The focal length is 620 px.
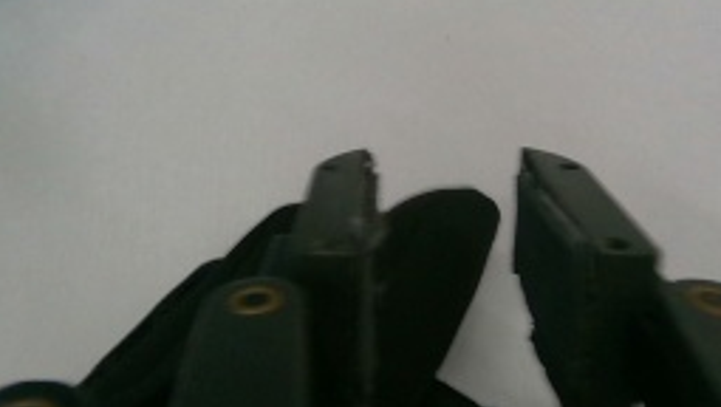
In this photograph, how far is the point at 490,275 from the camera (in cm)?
15.2

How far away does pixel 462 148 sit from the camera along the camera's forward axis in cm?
17.2

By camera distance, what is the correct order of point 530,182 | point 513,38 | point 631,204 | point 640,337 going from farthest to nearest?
point 513,38
point 631,204
point 530,182
point 640,337

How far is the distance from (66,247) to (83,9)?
0.092 metres

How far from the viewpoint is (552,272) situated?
83 millimetres

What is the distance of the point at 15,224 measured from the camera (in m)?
0.184

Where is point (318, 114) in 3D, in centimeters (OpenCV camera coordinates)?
(-1.2, -2.7, 18.4)

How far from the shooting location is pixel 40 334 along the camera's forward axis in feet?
0.553

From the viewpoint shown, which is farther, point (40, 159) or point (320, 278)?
point (40, 159)

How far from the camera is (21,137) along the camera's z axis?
0.650 ft

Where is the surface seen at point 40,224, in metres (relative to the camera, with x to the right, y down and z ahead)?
(-0.092, 0.006, 0.183)

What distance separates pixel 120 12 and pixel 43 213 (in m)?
0.077

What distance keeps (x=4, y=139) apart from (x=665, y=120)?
0.657ft

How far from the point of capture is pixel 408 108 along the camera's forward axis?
180mm

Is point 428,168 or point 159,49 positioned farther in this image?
point 159,49

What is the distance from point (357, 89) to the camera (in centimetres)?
18.6

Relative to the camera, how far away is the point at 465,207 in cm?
14.7

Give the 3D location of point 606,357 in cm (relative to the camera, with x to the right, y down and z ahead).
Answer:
(3.0, 1.9, 7.5)

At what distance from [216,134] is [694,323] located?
5.87 inches

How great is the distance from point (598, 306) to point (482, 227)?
0.237 ft

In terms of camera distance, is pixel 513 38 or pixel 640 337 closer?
pixel 640 337

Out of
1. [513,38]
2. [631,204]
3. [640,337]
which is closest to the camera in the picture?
[640,337]
